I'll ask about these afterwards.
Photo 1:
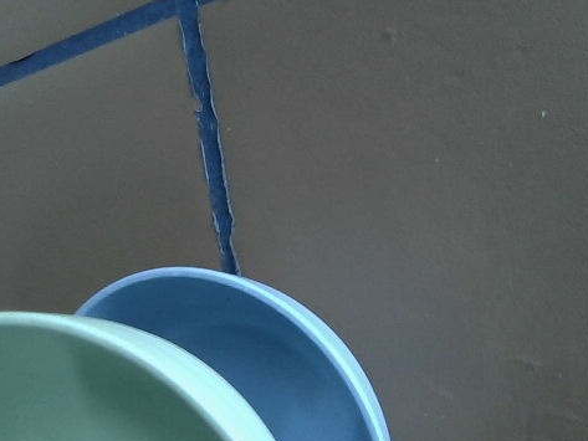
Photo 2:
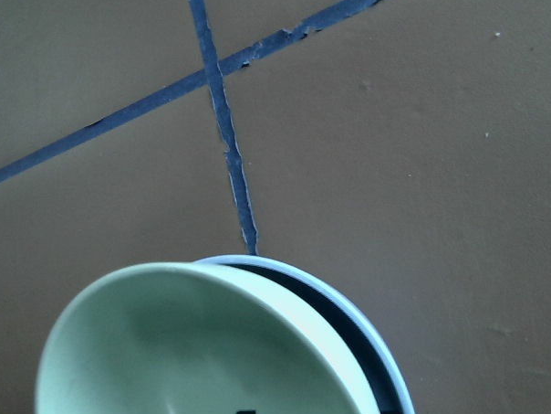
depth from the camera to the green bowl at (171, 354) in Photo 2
0.190 m
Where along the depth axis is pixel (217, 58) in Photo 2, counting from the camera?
0.246 m
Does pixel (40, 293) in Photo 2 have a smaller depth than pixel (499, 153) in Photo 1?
No
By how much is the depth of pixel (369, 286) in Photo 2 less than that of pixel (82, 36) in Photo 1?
0.063 m
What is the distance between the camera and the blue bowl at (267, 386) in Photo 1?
0.223 m
